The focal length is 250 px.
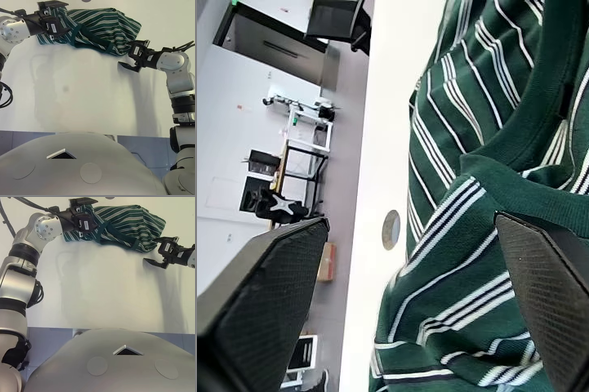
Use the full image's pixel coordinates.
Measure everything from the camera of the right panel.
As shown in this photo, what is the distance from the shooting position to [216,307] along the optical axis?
0.160ft

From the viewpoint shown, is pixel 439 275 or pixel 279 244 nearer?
pixel 279 244

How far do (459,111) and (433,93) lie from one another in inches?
1.72

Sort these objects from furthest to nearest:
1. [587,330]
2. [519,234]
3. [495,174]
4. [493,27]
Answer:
1. [493,27]
2. [495,174]
3. [519,234]
4. [587,330]

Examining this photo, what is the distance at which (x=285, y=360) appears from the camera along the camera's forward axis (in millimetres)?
67

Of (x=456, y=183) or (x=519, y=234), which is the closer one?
(x=519, y=234)

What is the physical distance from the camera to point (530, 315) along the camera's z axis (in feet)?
0.239

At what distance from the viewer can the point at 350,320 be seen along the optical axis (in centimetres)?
37.3

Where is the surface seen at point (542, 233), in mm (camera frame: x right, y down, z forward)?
(42, 10, 68)

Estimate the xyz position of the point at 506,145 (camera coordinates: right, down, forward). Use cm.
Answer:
(6.9, -3.1, 15.2)

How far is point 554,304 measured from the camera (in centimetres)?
6.1

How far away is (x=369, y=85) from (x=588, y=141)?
0.462 metres

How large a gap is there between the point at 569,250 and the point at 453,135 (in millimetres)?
160

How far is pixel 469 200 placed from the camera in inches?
4.93

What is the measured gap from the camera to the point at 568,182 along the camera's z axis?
0.117 meters

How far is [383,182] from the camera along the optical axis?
37.1 centimetres

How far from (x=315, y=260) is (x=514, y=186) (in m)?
0.094
